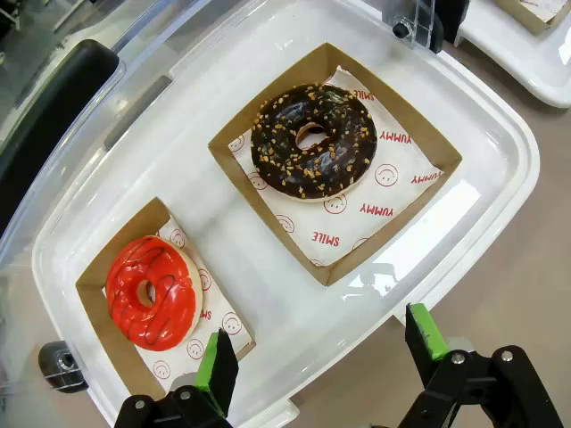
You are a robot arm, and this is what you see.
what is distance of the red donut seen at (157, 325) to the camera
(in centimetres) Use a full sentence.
The red donut seen at (157, 325) sits 23.4 centimetres from the camera.
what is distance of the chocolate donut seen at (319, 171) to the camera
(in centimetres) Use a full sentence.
The chocolate donut seen at (319, 171) sits 21.5 centimetres from the camera.
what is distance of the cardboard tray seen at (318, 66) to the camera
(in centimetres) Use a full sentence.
The cardboard tray seen at (318, 66) sits 23.8 centimetres from the camera.
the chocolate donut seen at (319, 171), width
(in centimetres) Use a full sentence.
The chocolate donut seen at (319, 171) measures 9.0 centimetres across.
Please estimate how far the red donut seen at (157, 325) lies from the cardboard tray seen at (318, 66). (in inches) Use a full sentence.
The straight-line distance between the red donut seen at (157, 325) and the cardboard tray seen at (318, 66) is 9.6 inches.
